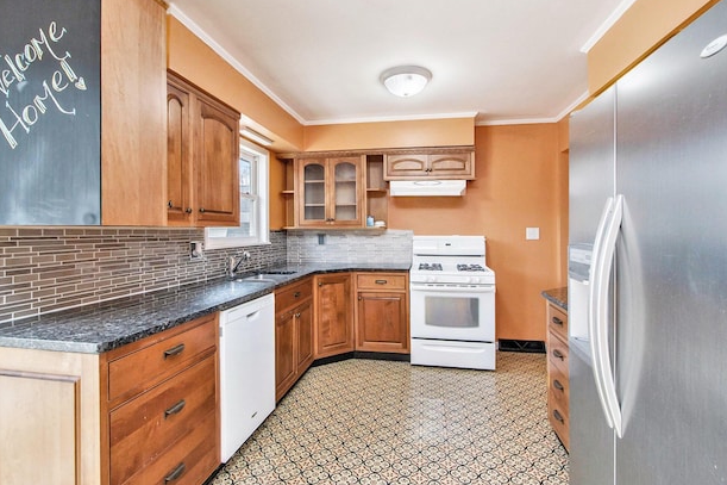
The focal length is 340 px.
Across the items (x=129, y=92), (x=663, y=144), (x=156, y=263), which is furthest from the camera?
(x=156, y=263)

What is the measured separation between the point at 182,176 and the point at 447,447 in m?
2.16

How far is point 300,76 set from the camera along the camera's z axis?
8.52ft

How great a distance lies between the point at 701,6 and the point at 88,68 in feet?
7.68

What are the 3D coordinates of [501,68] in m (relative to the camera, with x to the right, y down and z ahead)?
(0.99, -1.25, 2.50)

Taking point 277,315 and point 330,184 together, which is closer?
point 277,315

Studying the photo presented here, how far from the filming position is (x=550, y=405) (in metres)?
2.20

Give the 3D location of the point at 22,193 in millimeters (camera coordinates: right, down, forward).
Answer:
(-1362, -195, 1348)

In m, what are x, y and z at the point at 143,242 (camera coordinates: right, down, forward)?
(-1.31, 0.00, 2.03)

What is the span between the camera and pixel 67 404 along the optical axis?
1.14m

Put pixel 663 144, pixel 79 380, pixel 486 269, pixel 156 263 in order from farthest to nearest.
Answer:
pixel 486 269 → pixel 156 263 → pixel 79 380 → pixel 663 144

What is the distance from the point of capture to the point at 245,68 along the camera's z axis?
2428 mm

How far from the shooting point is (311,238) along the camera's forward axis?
4040mm

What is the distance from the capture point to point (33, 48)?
1343mm

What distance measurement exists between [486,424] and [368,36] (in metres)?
2.55

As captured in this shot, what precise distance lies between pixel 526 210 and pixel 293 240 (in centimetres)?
262

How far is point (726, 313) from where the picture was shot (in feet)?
2.21

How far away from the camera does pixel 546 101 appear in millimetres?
3180

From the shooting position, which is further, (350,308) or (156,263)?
(350,308)

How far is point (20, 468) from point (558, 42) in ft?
10.7

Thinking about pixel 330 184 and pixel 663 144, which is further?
pixel 330 184

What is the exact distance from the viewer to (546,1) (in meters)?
1.76

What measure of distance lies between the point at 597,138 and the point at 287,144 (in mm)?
2739
